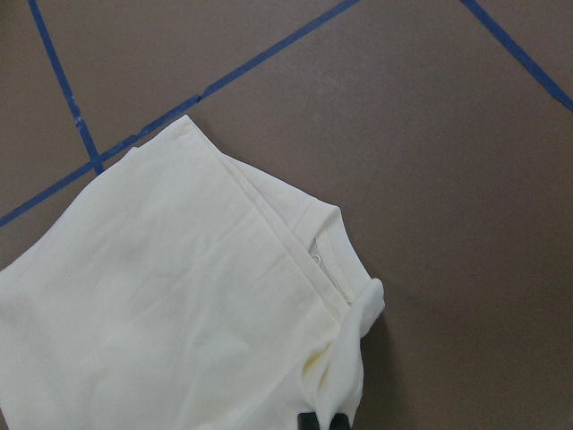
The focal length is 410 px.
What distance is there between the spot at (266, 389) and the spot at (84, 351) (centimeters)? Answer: approx 17.3 centimeters
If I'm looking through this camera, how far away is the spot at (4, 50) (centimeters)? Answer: The camera is 51.2 centimeters from the spot at (4, 50).
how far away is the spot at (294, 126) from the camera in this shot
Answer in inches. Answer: I'd estimate 15.4 inches.
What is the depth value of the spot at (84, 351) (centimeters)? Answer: The camera is 37.1 centimeters from the spot at (84, 351).
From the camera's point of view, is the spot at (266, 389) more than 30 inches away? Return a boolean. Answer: false
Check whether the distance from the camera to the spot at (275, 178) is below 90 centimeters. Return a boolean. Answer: true
